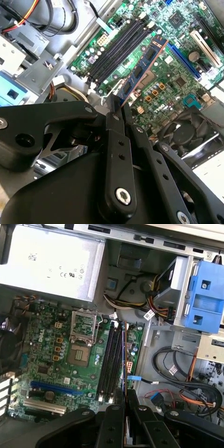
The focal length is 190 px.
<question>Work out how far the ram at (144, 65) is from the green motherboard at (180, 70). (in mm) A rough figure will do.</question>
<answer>~249 mm</answer>
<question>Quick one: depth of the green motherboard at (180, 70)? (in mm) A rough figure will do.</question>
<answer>~366 mm</answer>
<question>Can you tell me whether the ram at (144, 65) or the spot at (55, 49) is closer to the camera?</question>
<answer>The ram at (144, 65)</answer>
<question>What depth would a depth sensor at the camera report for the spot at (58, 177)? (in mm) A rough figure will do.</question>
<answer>~67 mm</answer>
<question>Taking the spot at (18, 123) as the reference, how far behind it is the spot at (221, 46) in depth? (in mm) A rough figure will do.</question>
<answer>~263 mm</answer>
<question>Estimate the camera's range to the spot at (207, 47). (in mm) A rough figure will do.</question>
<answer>~332 mm</answer>
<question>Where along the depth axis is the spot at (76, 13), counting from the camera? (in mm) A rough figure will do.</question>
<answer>~315 mm</answer>
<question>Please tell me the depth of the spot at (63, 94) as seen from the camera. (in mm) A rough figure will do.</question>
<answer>~393 mm</answer>
